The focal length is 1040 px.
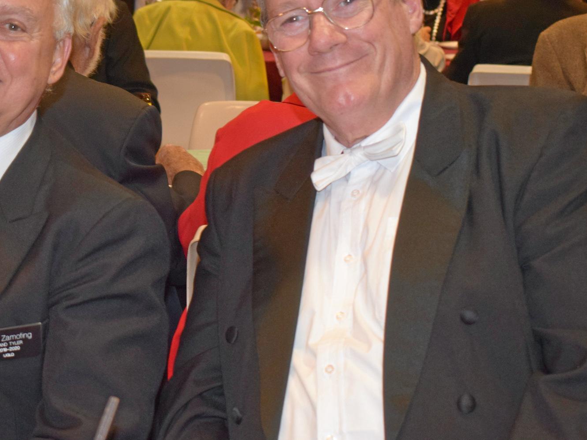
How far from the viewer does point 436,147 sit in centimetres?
166

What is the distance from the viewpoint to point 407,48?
1764 mm

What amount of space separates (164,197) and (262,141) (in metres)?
0.69

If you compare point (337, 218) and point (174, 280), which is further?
point (174, 280)

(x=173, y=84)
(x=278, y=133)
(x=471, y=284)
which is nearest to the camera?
(x=471, y=284)

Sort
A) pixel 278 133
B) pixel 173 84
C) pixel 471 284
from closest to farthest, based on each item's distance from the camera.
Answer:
pixel 471 284, pixel 278 133, pixel 173 84

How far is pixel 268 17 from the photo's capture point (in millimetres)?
1758

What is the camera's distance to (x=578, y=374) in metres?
1.51

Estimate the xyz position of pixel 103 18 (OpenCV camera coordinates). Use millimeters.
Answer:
(-605, -644, 3267)

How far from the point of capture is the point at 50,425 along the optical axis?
1566 mm

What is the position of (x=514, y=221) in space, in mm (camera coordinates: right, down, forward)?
(332, 2, 1611)

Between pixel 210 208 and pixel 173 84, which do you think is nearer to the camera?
pixel 210 208

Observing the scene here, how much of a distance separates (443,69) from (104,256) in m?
4.28

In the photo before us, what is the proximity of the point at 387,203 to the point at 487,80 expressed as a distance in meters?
2.79

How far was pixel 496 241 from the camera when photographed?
1584mm

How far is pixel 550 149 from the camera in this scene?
162cm

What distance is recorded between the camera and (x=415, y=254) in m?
1.58

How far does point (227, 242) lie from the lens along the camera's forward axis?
178 cm

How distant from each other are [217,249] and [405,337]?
0.40m

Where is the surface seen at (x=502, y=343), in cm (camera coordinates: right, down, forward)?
(31, 18, 157)

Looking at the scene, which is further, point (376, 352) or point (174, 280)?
point (174, 280)

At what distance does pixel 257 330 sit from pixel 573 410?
1.58ft

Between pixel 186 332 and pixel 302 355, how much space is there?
0.77 ft
